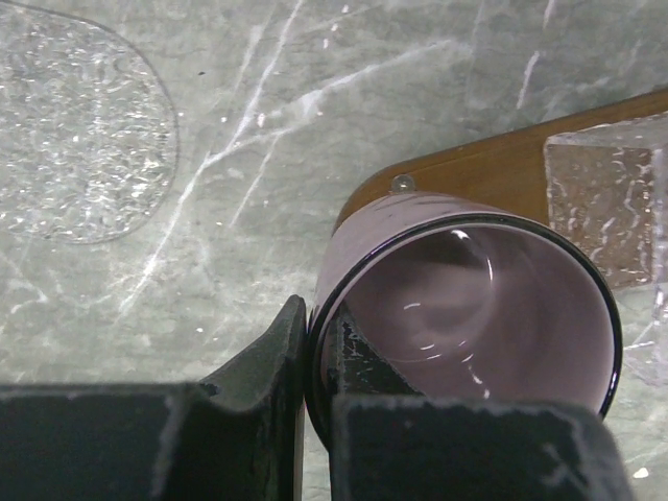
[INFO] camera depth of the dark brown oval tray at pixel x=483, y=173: 228 mm.
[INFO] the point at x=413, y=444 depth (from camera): 32 mm.
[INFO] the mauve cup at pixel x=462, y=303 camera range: 192 mm.
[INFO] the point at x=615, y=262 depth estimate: 239 mm.
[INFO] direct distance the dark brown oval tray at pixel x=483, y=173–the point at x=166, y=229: 177 mm.
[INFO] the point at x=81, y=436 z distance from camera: 32 mm.
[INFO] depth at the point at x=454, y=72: 240 mm.
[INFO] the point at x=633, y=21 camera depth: 236 mm.
